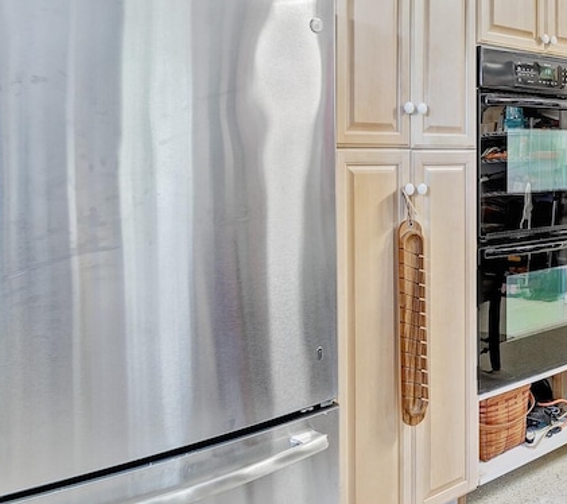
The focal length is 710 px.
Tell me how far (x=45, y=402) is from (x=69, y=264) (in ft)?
0.81

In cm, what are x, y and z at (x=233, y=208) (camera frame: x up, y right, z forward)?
(9, -10, 148)

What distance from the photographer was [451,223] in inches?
89.8

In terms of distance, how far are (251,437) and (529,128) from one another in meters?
1.62

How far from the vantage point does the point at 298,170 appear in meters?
1.59

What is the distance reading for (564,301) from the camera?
275 cm

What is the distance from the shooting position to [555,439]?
2.81 m

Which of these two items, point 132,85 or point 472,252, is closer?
point 132,85

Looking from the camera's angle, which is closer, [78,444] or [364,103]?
[78,444]

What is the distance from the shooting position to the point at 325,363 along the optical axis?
1.66 m

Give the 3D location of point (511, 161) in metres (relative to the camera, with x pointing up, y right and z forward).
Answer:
(0.32, 0.80, 2.45)

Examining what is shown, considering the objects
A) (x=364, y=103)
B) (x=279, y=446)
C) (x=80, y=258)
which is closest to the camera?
(x=80, y=258)

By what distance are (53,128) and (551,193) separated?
196cm

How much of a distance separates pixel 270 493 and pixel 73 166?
0.81 meters

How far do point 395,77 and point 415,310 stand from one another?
0.70 metres

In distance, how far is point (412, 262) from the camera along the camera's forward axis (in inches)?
83.7

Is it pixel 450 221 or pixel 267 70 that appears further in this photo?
pixel 450 221

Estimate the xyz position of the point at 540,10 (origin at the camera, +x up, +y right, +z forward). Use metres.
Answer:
(0.88, 0.94, 2.53)

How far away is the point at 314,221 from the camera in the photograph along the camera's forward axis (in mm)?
1623

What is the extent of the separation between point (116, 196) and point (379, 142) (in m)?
0.96

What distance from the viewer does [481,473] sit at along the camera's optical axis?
251cm

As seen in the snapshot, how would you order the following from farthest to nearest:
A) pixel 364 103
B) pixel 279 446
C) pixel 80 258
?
1. pixel 364 103
2. pixel 279 446
3. pixel 80 258

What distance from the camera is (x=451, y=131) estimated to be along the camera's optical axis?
89.0 inches
